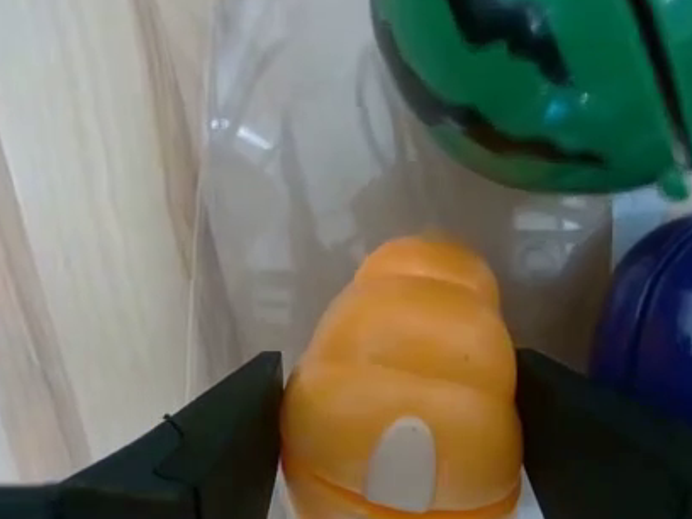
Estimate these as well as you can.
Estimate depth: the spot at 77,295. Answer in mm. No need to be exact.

131 mm

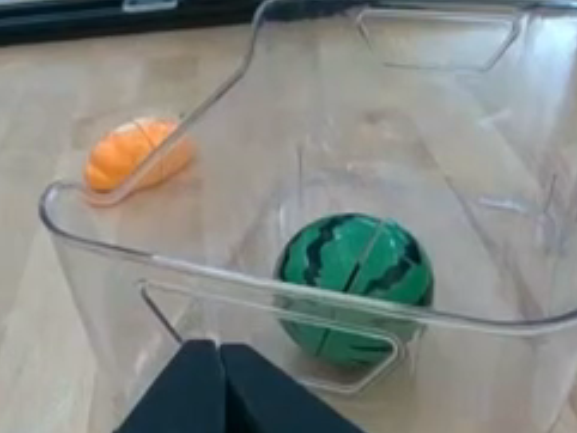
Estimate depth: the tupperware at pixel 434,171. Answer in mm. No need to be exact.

478 mm

